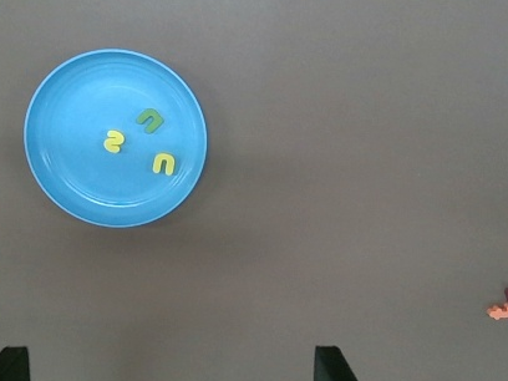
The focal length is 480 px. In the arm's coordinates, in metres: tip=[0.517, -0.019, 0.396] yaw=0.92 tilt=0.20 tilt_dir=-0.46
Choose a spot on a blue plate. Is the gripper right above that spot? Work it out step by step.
Blue plate: pixel (116, 123)
Going straight down, the gripper lands at: (180, 129)
Offset right in the picture ≈ -0.071 m
Offset up in the picture ≈ 0.007 m
Picture right, in the arm's axes = (cos(yaw), sin(yaw)) = (cos(0.92), sin(0.92)) = (0.606, 0.796)
Picture up, in the arm's axes = (-sin(yaw), cos(yaw)) = (-0.796, 0.606)
Move = offset right * picture right + offset up * picture up = -0.071 * (0.606, 0.796) + 0.007 * (-0.796, 0.606) = (-0.049, -0.052) m
New position = tip + move = (0.517, -0.019) + (-0.049, -0.052) = (0.468, -0.071) m
Distance to move = sqrt((-0.049)^2 + (-0.052)^2) = 0.071 m
Lined up (within 0.02 m)? 0.071 >= 0.02, so no
